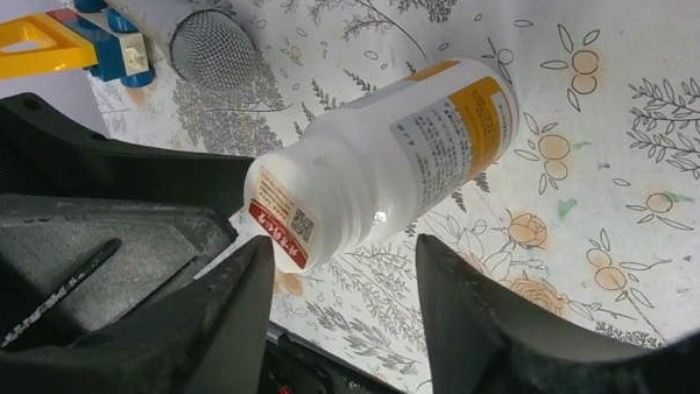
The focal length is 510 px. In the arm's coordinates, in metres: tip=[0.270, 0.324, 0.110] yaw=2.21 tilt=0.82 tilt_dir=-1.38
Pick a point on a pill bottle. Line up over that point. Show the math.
Pill bottle: at (388, 150)
Where the gripper would land: (418, 199)
Offset right in the image ≈ -0.008 m
Offset up in the image ≈ 0.017 m
Image right, in the arm's axes = (cos(yaw), sin(yaw)) = (cos(2.21), sin(2.21)) = (-0.597, 0.803)
Image up, in the arm's axes = (-sin(yaw), cos(yaw)) = (-0.803, -0.597)
Move = offset right · image right + offset up · image up = -0.008 · (-0.597, 0.803) + 0.017 · (-0.803, -0.597) = (-0.009, -0.017) m
Target = tip + move = (0.270, 0.324) + (-0.009, -0.017) = (0.261, 0.307) m
Distance to move = √((-0.009)² + (-0.017)²) = 0.019 m
Lined up to begin with (within 0.02 m)? 0.019 < 0.02, so yes
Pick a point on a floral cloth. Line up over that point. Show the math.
Floral cloth: at (645, 217)
Where the gripper would land: (418, 199)
Offset right in the image ≈ 0.055 m
Offset up in the image ≈ -0.018 m
Image right, in the arm's axes = (cos(yaw), sin(yaw)) = (cos(2.21), sin(2.21)) = (-0.597, 0.803)
Image up, in the arm's axes = (-sin(yaw), cos(yaw)) = (-0.803, -0.597)
Move = offset right · image right + offset up · image up = 0.055 · (-0.597, 0.803) + (-0.018) · (-0.803, -0.597) = (-0.018, 0.055) m
Target = tip + move = (0.270, 0.324) + (-0.018, 0.055) = (0.252, 0.379) m
Distance to move = √((-0.018)² + 0.055²) = 0.058 m
Lined up to begin with (within 0.02 m)? 0.058 ≥ 0.02, so no
